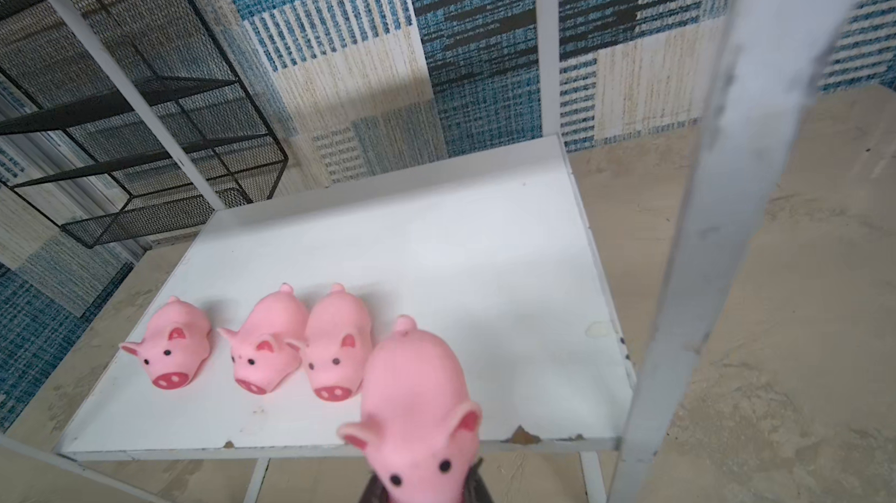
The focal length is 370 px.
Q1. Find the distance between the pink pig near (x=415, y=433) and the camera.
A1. Around 82 millimeters.

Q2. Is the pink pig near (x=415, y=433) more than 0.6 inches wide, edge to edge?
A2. Yes.

